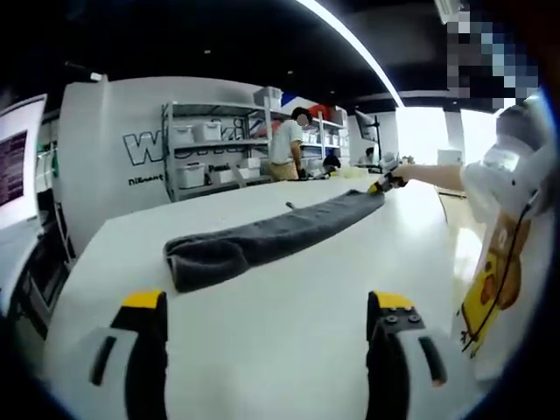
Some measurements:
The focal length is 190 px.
Check if the spot at pixel <197, 191> is closer to camera than the white table located at <289, 341>. No
depth from camera for the spot at pixel <188, 250>
[meters] Digits only. 0.31
Does the spot at pixel <268, 323> sit beyond the 0.09 m mark from the camera? Yes
Looking at this photo, what's the depth of the spot at pixel <199, 156> in meters? Digits only. 2.44
